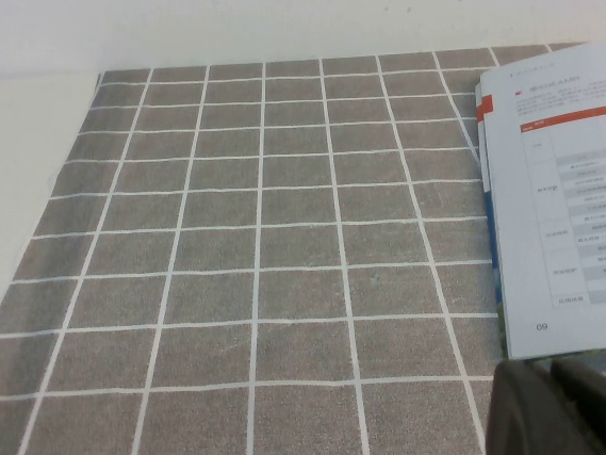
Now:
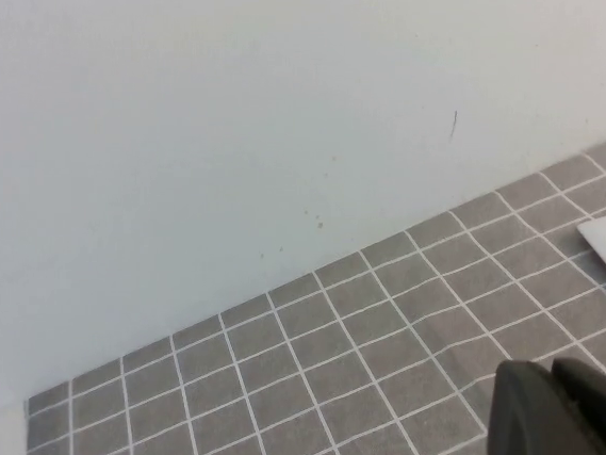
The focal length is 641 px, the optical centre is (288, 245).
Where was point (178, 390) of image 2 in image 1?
[258, 104]
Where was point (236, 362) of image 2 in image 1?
[326, 100]
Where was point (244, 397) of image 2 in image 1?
[325, 127]
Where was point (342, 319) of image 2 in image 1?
[451, 96]
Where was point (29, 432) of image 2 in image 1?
[97, 95]
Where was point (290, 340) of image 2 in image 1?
[388, 98]
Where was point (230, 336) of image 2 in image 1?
[326, 81]
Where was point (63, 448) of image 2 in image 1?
[128, 114]
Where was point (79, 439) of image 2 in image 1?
[146, 112]
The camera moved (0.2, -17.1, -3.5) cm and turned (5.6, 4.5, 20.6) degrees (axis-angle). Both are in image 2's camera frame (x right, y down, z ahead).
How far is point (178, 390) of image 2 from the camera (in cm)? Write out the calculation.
Match in image 1: (258, 104)
Lens distortion: small
Corrected for the turn = (258, 104) rotated by (-5.6, -4.5, -20.6) degrees = (173, 194)
Shift in y = 194 - 390 = -196 px
Pixels from centre = 194 - 245 = -51 px
Depth = (focal length · move down - pixels from centre · move ahead) / shift = (641 · (-17.1) - (-51) · (-3.5)) / (-196) = (-10961.1 - 178.5) / (-196) = -11139.6 / (-196) = 56.8 cm
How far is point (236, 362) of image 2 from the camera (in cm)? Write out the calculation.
Match in image 1: (326, 100)
Lens distortion: small
Corrected for the turn = (326, 100) rotated by (-5.6, -4.5, -20.6) degrees = (235, 168)
Shift in y = 168 - 362 = -194 px
Pixels from centre = 168 - 245 = -77 px
Depth = (focal length · move down - pixels from centre · move ahead) / shift = (641 · (-17.1) - (-77) · (-3.5)) / (-194) = (-10961.1 - 269.5) / (-194) = -11230.6 / (-194) = 57.9 cm
